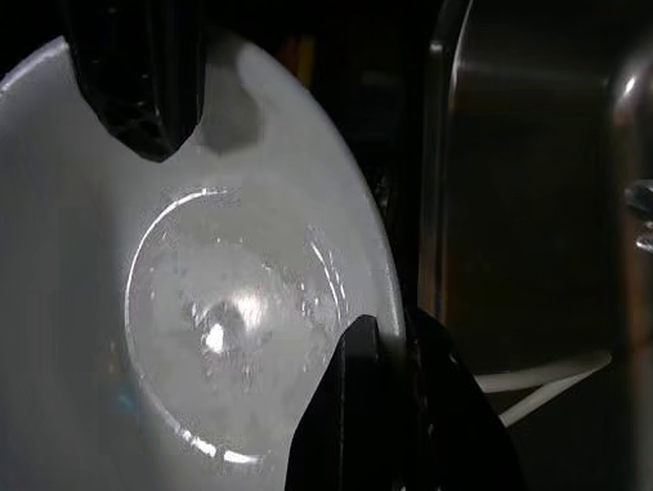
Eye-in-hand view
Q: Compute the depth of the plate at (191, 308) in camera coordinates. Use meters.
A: 0.154 metres.
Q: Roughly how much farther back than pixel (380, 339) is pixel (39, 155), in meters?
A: 0.052 metres.
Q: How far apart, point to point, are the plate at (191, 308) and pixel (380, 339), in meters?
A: 0.079 metres.
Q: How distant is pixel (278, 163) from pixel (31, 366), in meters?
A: 0.104 metres.
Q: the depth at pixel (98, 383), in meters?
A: 0.167 metres.
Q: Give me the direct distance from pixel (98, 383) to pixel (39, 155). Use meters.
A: 0.071 metres.
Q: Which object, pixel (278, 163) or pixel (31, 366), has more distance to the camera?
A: Pixel (31, 366).
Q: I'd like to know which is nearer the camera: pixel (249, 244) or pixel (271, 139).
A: Pixel (271, 139).
